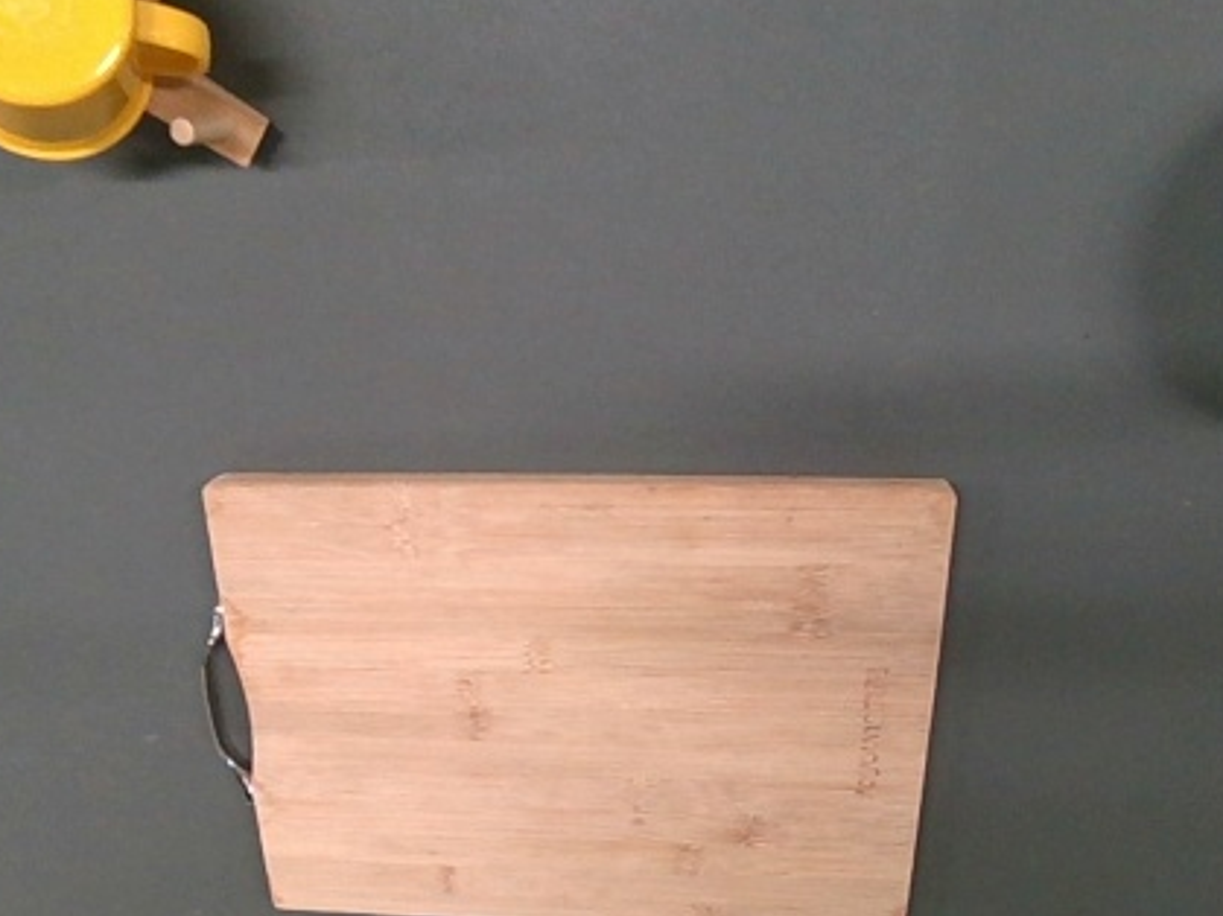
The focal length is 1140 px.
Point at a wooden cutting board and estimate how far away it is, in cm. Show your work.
Location: (547, 698)
Opposite edges: (250, 702), (930, 708)
Span in the image = √((930 - 250)² + (708 - 702)²) = 680 px
Actual span ≈ 32.3 cm
Distance from the camera = focal length · actual span / span in the image = 1140 · 32.3 / 680 = 54.1 cm
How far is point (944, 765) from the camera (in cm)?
54.1
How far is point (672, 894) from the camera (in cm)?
57.3
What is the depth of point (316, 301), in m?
0.482
